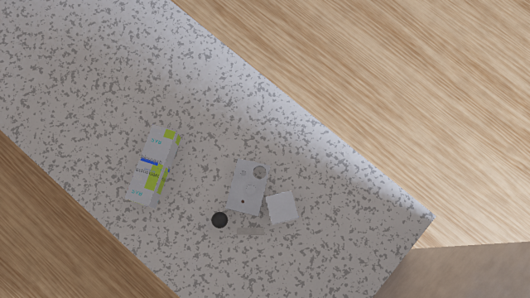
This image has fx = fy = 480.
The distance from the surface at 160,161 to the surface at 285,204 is 31.3 cm.
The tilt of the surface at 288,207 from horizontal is 0 deg.
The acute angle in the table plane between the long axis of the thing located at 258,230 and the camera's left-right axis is 0 deg.
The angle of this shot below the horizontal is 77 deg.
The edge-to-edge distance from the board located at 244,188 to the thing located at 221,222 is 1.2 cm.
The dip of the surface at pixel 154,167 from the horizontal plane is 0 deg.
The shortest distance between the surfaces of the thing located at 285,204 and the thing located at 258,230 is 2.0 cm.
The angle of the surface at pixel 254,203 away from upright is 90 deg.
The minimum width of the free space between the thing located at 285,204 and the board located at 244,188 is 0.6 cm.
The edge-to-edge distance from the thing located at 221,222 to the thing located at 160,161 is 14.1 cm.
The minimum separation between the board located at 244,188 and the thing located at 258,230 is 2.7 cm.
